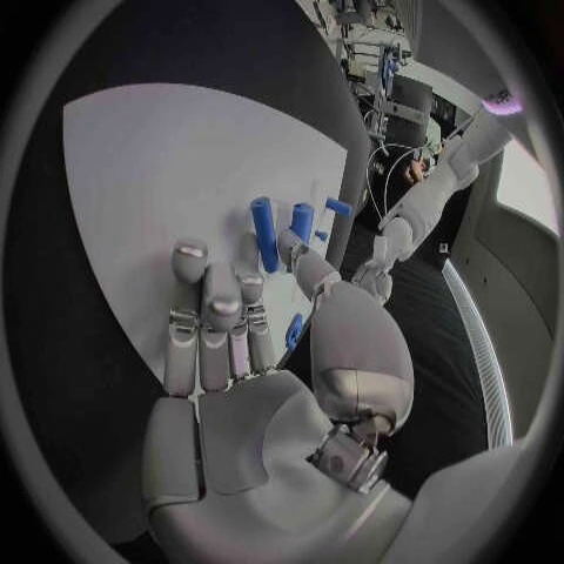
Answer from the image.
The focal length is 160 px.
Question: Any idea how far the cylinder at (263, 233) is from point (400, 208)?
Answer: The actual distance between the cylinder at (263, 233) and point (400, 208) is close to 42.4 cm.

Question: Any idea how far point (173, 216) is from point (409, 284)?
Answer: The actual distance between point (173, 216) and point (409, 284) is close to 216.2 cm.

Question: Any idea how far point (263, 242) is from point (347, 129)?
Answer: The actual distance between point (263, 242) and point (347, 129) is close to 28.4 cm.

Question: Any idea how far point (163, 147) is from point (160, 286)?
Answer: The actual distance between point (163, 147) and point (160, 286) is close to 6.8 cm.

